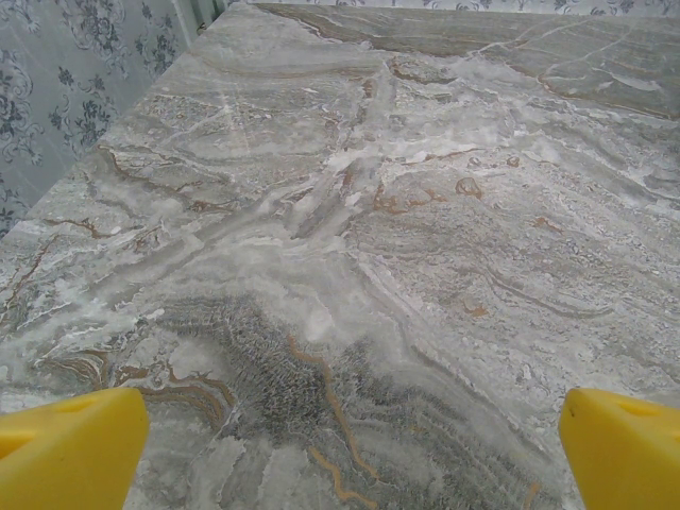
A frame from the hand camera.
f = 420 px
Is the point at [483, 205] nearer the camera than the point at [82, 170] is? (Y/N)
Y.
ok so the point at [520, 431] and the point at [86, 91], which one is further away from the camera in this shot
point at [86, 91]
How much distance separates the camera from the point at [200, 338] (centimeters)?
17.4
Give me the depth of the point at [36, 147]. I need it in centimeters.
28.8
What's the length of the vector from the point at [483, 205] to the point at [520, 431] (centimeters)?
11.0
